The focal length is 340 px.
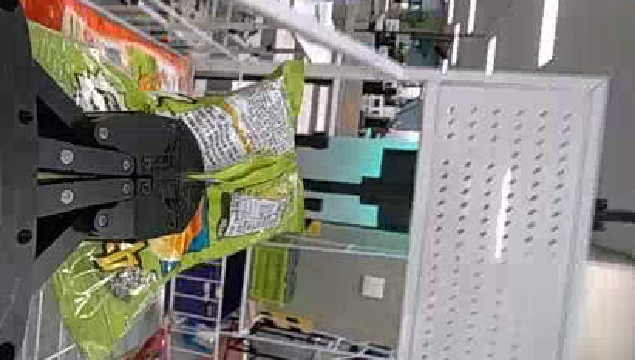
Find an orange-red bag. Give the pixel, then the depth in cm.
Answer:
[121,39], 31.5 cm

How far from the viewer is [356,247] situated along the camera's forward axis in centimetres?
206.6

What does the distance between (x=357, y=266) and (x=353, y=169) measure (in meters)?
0.620

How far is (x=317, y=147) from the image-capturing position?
1.657 m

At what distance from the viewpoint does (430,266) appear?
408 millimetres

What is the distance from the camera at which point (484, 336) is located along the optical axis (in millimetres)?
400

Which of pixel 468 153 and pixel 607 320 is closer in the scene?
pixel 468 153

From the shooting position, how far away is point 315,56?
5.233 feet

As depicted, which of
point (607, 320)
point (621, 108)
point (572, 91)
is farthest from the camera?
point (621, 108)

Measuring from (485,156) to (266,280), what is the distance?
168.9cm

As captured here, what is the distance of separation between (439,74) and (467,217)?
0.175 metres

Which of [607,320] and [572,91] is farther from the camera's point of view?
[607,320]

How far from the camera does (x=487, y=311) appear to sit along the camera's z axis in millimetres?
398

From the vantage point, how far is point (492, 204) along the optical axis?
0.394 metres

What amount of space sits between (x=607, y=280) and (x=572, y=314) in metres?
1.936

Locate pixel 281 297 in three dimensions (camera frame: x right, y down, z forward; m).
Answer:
(-0.197, 0.653, 1.865)

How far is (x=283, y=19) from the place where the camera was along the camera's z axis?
0.277m

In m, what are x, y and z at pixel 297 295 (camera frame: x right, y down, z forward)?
(-0.132, 0.762, 2.207)
